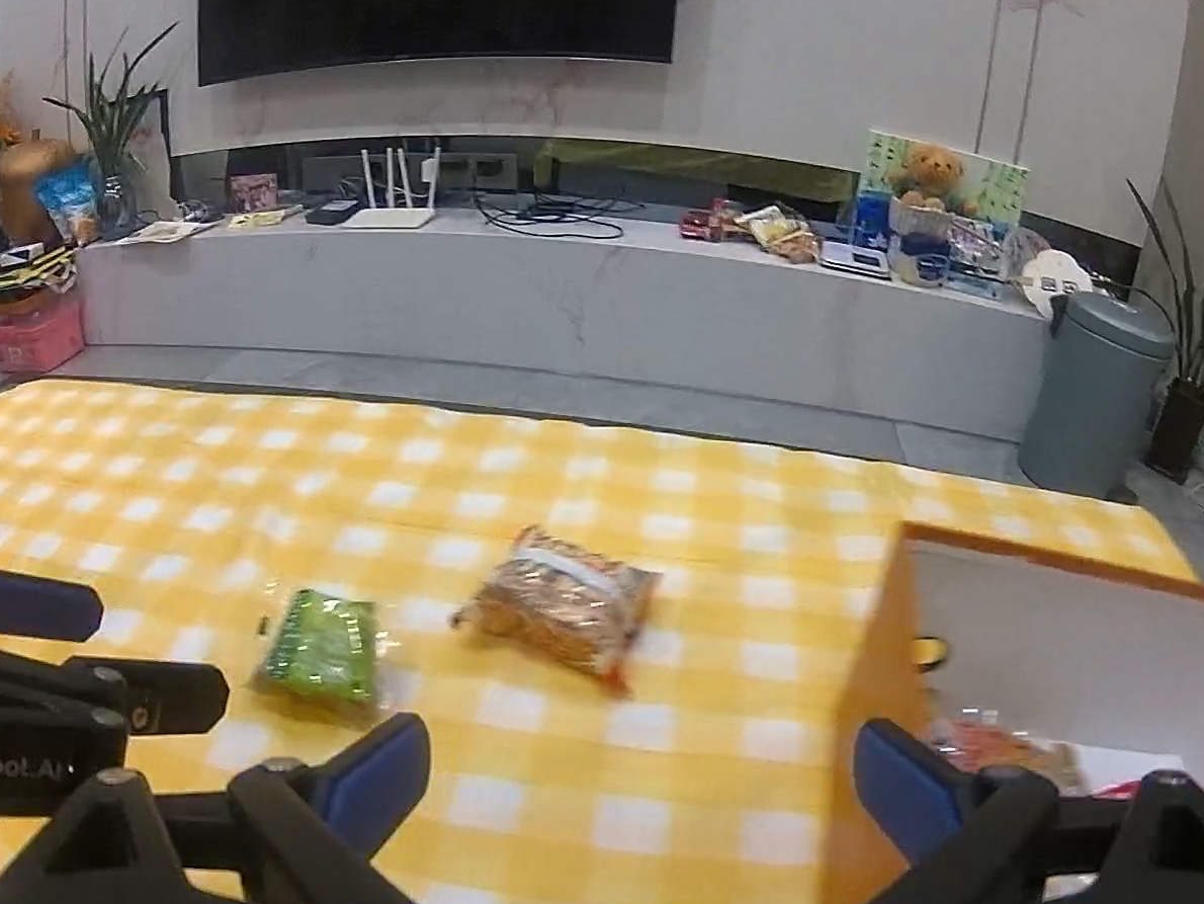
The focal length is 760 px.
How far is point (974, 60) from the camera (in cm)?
129.1
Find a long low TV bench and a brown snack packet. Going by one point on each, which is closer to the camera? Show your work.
Long low TV bench: pixel (555, 301), depth ~ 152.0 cm
Brown snack packet: pixel (566, 604), depth ~ 36.5 cm
Compare the depths: 36.5 < 152.0
Closer to the camera: brown snack packet
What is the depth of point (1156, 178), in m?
1.345
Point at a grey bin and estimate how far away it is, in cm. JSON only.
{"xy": [1092, 392], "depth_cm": 126.6}
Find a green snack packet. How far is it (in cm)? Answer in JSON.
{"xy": [323, 645], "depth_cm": 32.7}
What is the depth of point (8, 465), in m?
0.487
